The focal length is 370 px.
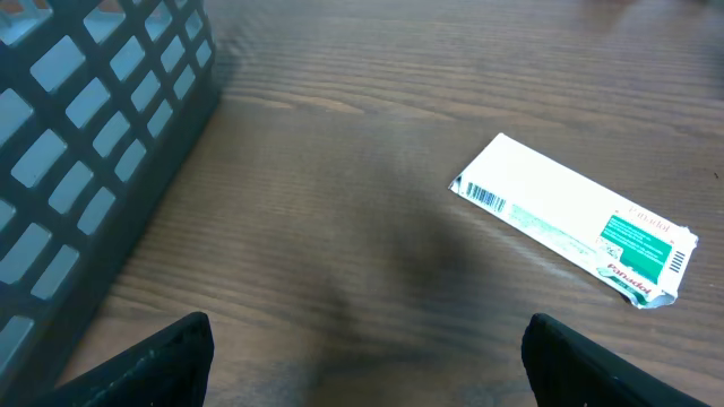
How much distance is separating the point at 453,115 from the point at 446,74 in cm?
5.1

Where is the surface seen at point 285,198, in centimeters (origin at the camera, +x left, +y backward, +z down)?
(5.5, -25.6, -0.4)

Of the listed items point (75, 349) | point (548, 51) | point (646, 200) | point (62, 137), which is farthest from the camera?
point (548, 51)

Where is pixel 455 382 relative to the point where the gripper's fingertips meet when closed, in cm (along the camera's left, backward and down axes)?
(-4.8, -9.4, 5.9)

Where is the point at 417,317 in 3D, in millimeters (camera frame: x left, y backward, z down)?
(-30, -208, 64)

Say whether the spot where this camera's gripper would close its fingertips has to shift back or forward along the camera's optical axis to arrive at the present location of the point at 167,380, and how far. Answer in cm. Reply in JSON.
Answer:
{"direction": "back", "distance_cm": 1.7}

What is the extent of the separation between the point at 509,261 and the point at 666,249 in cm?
8.2

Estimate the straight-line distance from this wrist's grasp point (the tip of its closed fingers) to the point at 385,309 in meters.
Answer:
0.120

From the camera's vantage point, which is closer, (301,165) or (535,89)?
(301,165)

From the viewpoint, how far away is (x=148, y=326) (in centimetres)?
21.2

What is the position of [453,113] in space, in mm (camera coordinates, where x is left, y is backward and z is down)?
(-71, -294, -73)

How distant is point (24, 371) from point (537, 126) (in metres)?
0.343

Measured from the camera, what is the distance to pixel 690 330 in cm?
19.8

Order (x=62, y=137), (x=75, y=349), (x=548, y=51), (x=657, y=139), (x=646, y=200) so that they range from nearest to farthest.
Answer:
(x=62, y=137)
(x=75, y=349)
(x=646, y=200)
(x=657, y=139)
(x=548, y=51)

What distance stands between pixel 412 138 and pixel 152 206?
7.50 inches

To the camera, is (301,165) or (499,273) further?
(301,165)

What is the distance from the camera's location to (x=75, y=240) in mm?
184

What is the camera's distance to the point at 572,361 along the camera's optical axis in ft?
0.241

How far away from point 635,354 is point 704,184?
0.140 meters

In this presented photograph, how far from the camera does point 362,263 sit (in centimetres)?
22.7

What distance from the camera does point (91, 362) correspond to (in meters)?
0.202

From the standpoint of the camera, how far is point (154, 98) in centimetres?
22.4

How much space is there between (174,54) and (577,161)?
285mm

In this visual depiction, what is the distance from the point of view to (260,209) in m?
0.252

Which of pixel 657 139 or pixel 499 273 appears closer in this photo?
pixel 499 273

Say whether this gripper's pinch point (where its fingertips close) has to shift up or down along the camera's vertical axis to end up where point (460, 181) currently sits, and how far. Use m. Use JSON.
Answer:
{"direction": "up", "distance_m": 0.048}

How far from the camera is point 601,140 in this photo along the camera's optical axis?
0.894 feet
